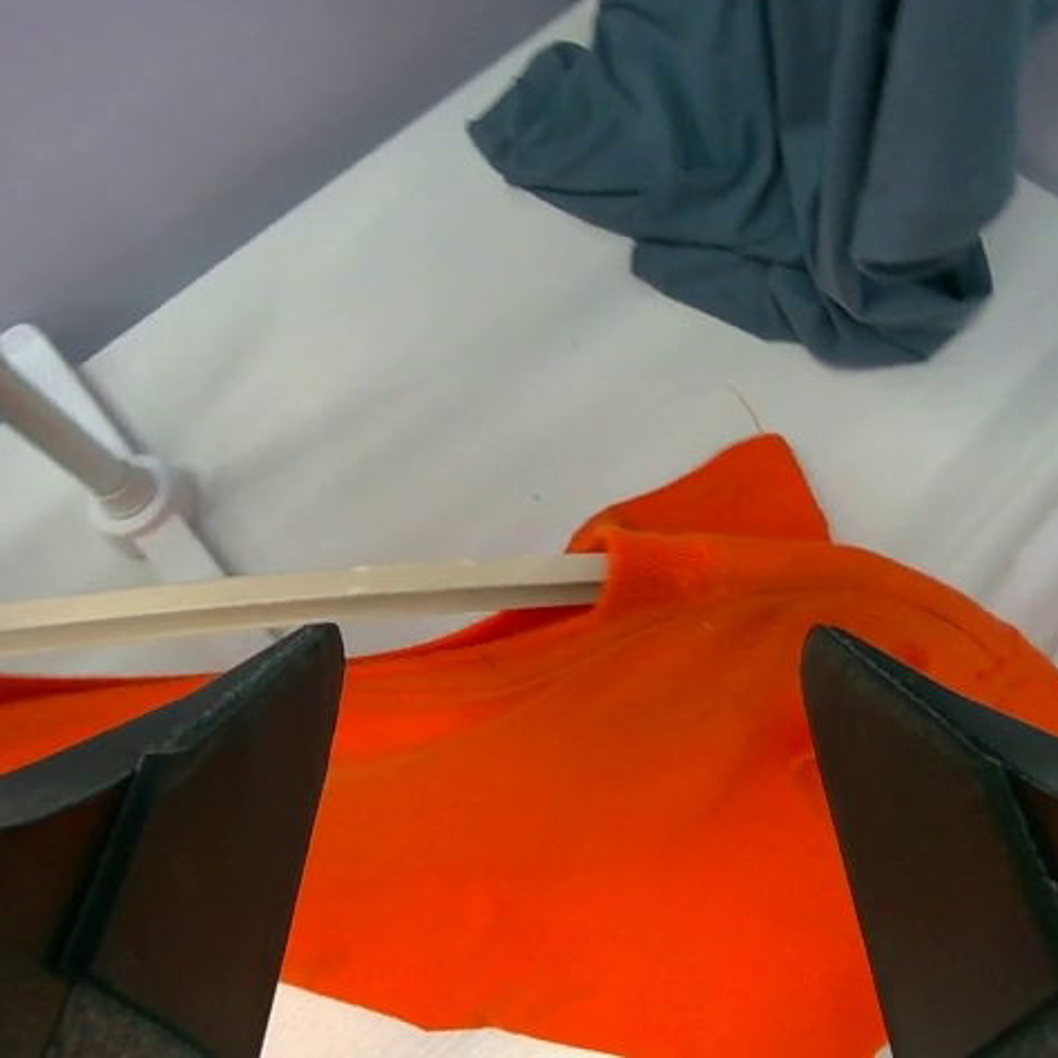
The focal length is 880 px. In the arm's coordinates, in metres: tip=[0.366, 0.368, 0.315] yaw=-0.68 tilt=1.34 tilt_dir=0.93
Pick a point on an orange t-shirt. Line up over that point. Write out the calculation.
Orange t-shirt: at (672, 934)
Where the gripper would land: (687, 852)
Error right in the picture ≈ -0.006 m
Error up in the picture ≈ -0.037 m
Picture right, in the arm's axes = (cos(yaw), sin(yaw)) = (cos(-0.68), sin(-0.68)) = (0.778, -0.629)
Picture up, in the arm's axes = (-sin(yaw), cos(yaw)) = (0.629, 0.778)
Move = error right * picture right + error up * picture up = -0.006 * (0.778, -0.629) + (-0.037) * (0.629, 0.778) = (-0.028, -0.025) m
New position = tip + move = (0.366, 0.368) + (-0.028, -0.025) = (0.338, 0.343) m
Distance to move = sqrt((-0.028)^2 + (-0.025)^2) = 0.038 m
Lined up to begin with (within 0.02 m)? 0.038 >= 0.02, so no
